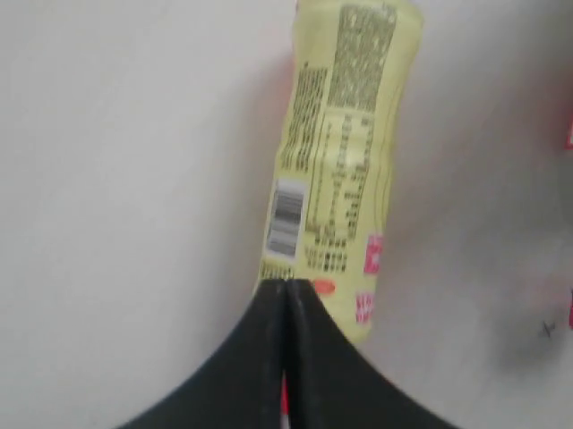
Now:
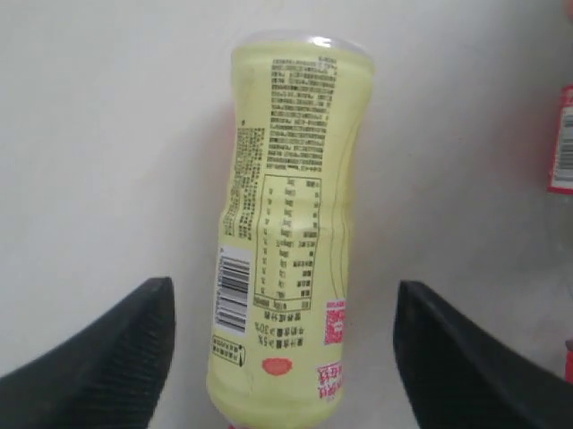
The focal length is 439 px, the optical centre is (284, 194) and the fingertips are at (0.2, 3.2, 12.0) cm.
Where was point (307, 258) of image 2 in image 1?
[356, 192]
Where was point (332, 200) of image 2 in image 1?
[381, 140]
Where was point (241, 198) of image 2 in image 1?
[300, 134]
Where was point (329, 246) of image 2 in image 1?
[375, 182]
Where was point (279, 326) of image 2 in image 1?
[327, 251]
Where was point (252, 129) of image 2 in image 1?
[315, 70]
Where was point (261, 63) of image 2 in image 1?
[330, 7]
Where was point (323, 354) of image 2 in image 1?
[362, 282]
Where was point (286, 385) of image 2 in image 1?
[329, 304]
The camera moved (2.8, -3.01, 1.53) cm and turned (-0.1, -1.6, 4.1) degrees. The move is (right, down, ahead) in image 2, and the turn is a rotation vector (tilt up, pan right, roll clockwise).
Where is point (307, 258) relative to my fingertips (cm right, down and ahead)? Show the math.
Match in image 1: (356, 192)
Lens distortion: small
Without the rotation = (356, 192) rotated by (0.1, 1.6, -4.1) degrees = (368, 186)
Disparity in y = 186 - 258 = -72 px
Pixels from centre = 186 - 194 = -8 px
Depth = (focal length × move down - pixels from centre × move ahead) / disparity = (439 × (-3.01) - (-8) × 1.53) / (-72) = (-1321.39 - (-12.24)) / (-72) = -1309.15 / (-72) = 18.2 cm
Right of the camera = (x - centre x) × depth / focal length = (307 - 284) × 18.2 / 439 = 1.0 cm
Down from the camera = (y - centre y) × depth / focal length = (258 - 194) × 18.2 / 439 = 2.7 cm
From the fingertips = (right, down, depth) - fingertips = (1.0, 2.7, 18.2) - (0.2, 3.2, 12.0) = (0.8, -0.5, 6.2) cm
If I closed now, would that point be between the fingertips? no
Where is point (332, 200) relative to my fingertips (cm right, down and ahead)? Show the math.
Match in image 1: (381, 140)
Lens distortion: small
Without the rotation = (381, 140) rotated by (0.1, 1.6, -4.1) degrees = (390, 132)
Disparity in y = 132 - 200 = -68 px
Pixels from centre = 132 - 194 = -62 px
Depth = (focal length × move down - pixels from centre × move ahead) / disparity = (439 × (-3.01) - (-62) × 1.53) / (-68) = (-1321.39 - (-94.86)) / (-68) = -1226.53 / (-68) = 18.0 cm
Right of the camera = (x - centre x) × depth / focal length = (332 - 284) × 18.0 / 439 = 2.0 cm
Down from the camera = (y - centre y) × depth / focal length = (200 - 194) × 18.0 / 439 = 0.2 cm
From the fingertips = (right, down, depth) - fingertips = (2.0, 0.2, 18.0) - (0.2, 3.2, 12.0) = (1.8, -3.0, 6.0) cm
If I closed now, would that point be between the fingertips? no
